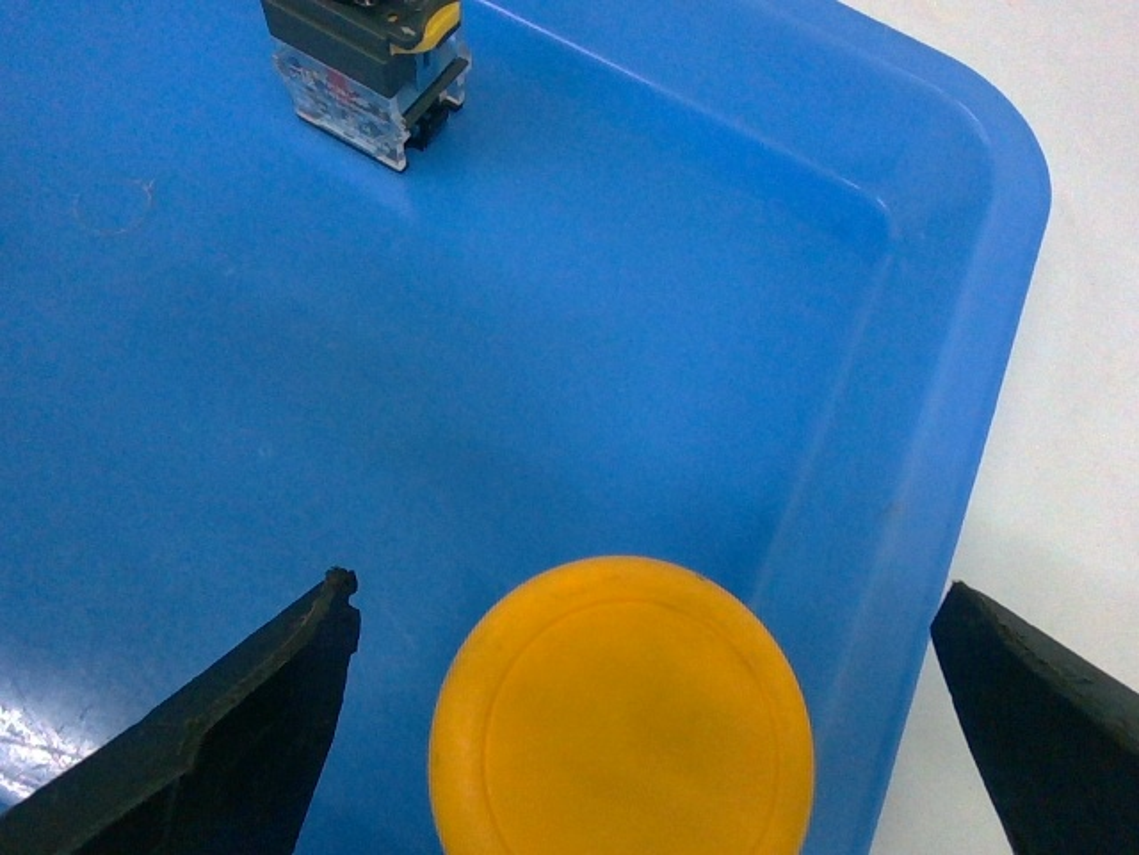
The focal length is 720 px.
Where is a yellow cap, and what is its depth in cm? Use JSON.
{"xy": [623, 713], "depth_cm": 7.1}
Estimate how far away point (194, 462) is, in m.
0.144
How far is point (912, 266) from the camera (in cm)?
17.4
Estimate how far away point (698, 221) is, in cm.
18.2
